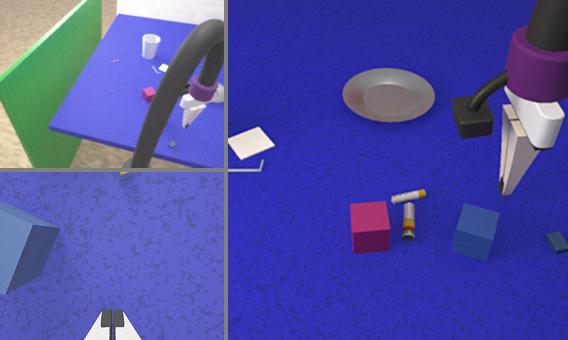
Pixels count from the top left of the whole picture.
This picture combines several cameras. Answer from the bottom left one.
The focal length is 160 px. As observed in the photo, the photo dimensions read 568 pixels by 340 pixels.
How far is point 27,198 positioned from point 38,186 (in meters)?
0.012

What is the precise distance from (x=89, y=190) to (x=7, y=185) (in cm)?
6.2

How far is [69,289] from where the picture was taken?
12.9 cm

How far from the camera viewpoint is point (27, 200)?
0.120 metres

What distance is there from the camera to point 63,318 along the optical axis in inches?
5.23

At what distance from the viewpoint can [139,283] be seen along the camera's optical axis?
12.8 centimetres

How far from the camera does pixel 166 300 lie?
0.425 feet

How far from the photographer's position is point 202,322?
132 mm

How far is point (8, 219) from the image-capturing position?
0.081 m

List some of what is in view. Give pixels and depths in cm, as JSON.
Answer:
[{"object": "block", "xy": [22, 246], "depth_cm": 8.3}]

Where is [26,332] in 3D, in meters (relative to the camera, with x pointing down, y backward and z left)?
(0.065, -0.135, 0.073)

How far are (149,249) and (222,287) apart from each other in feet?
0.220

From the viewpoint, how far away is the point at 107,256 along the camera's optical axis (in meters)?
0.125

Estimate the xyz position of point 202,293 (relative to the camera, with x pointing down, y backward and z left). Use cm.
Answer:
(3.1, -12.9, -7.3)

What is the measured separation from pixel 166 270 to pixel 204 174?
76mm
